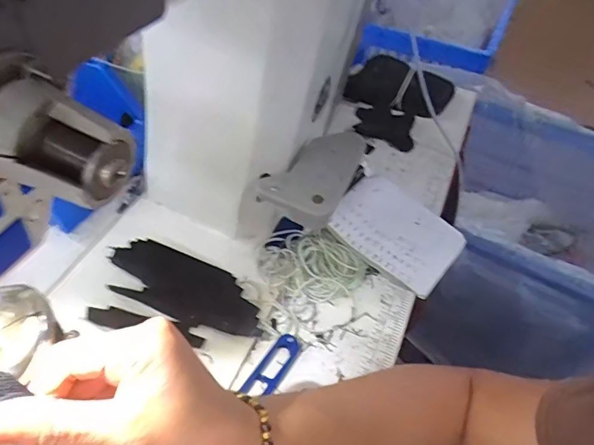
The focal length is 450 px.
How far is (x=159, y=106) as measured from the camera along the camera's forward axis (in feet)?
1.257

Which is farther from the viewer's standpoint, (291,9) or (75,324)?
(75,324)

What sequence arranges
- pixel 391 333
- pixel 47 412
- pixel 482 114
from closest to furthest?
pixel 47 412 < pixel 391 333 < pixel 482 114

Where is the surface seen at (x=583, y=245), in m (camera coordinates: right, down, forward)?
(0.536, 0.044, 0.896)

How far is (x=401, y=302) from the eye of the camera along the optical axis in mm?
439

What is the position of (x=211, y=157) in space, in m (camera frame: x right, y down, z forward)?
(-0.076, -0.058, 0.399)

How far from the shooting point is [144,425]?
0.188 m

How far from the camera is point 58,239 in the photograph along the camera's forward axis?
418 millimetres

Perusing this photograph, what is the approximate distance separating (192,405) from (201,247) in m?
0.253

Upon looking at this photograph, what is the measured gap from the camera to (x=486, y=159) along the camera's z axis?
1.014 metres

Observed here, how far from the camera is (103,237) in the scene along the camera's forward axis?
43.6 cm

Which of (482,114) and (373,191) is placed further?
(482,114)

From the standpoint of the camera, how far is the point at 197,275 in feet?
1.375

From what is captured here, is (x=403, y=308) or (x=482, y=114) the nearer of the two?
(x=403, y=308)

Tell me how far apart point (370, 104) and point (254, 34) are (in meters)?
0.352

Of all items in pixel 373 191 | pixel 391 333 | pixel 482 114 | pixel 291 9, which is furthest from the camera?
pixel 482 114

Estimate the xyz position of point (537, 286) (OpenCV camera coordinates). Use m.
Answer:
(0.350, 0.093, 0.691)

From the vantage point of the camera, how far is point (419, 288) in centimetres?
44.6

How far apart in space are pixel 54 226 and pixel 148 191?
3.79 inches

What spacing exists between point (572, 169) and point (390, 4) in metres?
1.127

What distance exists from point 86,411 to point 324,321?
26.0 centimetres

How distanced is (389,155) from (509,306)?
32.3cm

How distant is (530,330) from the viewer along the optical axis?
2.340ft
